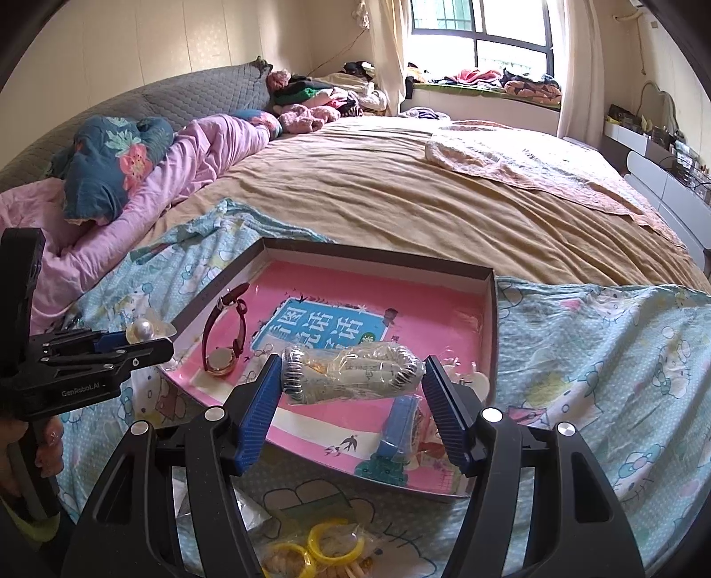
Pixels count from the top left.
**From the camera, how far is the point at 201,183 (cm)?**
75.5

**How far away from the viewer does the point at 450,486 sit (cm)?**
14.5

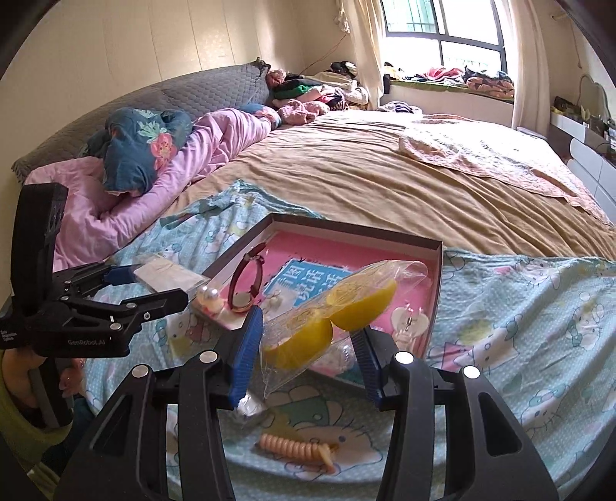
**From the camera, how far is the point at 320,454 (cm)?**
14.8

**How far away from the viewer does the point at 309,441 sit (cm)?**
17.0

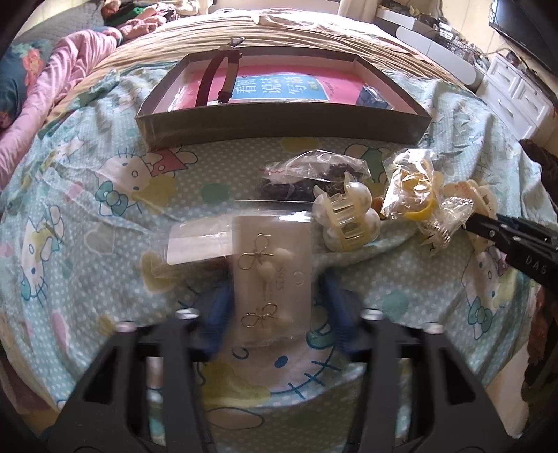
**From the camera, how far is the point at 266,144 (cm)?**
18.1

**How far away from the viewer does the point at 320,163 sit (cm)?**
13.6

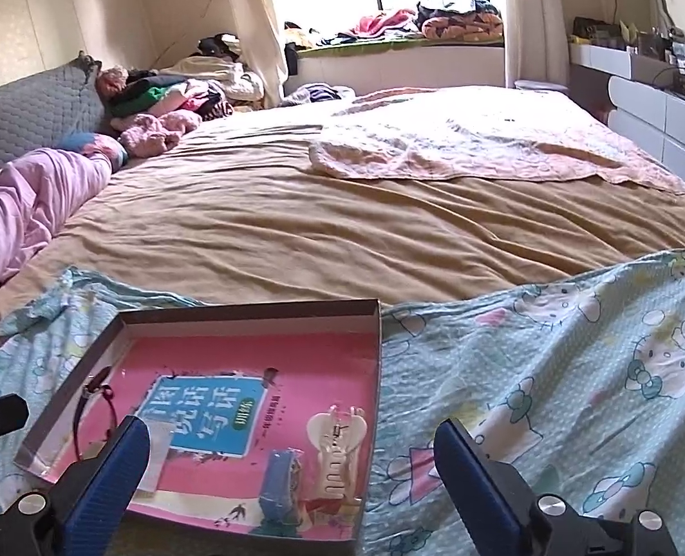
**From the camera, how far is the point at 261,200 (cm)?**
71.9

**How far away from the viewer does the point at 9,475 sit (cm)?**
24.8

